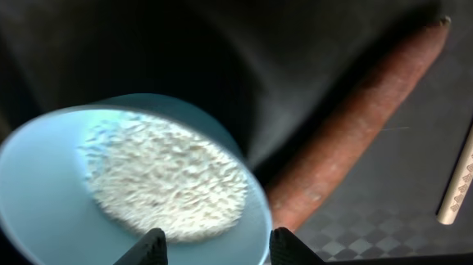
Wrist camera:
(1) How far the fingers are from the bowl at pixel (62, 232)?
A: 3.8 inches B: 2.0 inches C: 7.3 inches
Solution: A
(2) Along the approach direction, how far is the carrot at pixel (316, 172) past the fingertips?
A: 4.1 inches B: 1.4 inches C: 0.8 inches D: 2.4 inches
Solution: B
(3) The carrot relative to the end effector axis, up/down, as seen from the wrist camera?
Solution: 0.3 inches up
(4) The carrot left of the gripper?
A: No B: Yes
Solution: A
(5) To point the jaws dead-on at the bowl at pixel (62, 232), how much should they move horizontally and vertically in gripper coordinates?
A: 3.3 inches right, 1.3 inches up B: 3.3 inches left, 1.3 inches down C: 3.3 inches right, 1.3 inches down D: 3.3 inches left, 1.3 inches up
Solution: B
